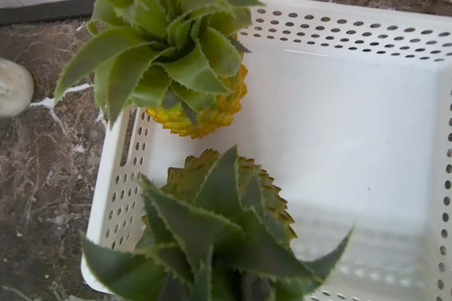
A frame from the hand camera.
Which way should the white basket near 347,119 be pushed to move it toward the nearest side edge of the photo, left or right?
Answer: right
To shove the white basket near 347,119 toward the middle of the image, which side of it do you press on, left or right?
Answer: right
